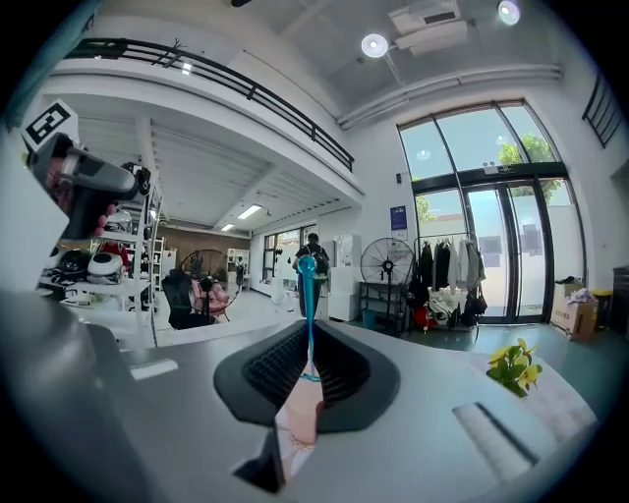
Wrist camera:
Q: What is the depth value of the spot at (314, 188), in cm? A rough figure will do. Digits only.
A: 292
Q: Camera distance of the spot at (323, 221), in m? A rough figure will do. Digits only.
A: 3.79
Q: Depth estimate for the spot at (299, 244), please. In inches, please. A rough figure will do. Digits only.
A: 188
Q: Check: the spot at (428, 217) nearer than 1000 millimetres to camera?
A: No.
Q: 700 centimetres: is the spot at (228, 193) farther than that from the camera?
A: No.
